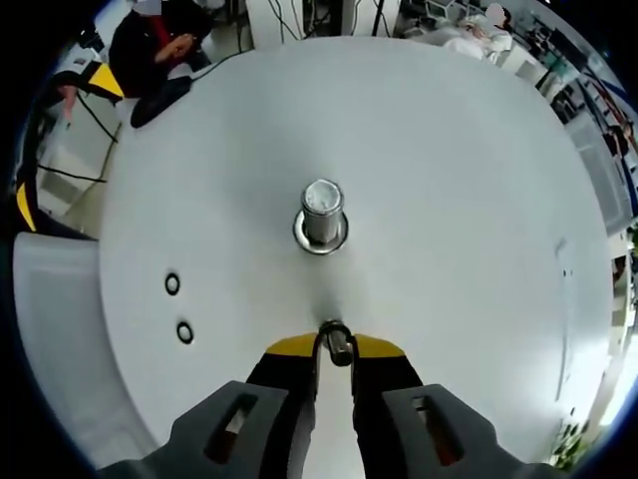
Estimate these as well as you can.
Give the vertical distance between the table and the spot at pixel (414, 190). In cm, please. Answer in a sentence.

It's 0.0 cm up.

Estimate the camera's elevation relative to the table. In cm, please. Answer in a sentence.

It's 14.6 cm up.

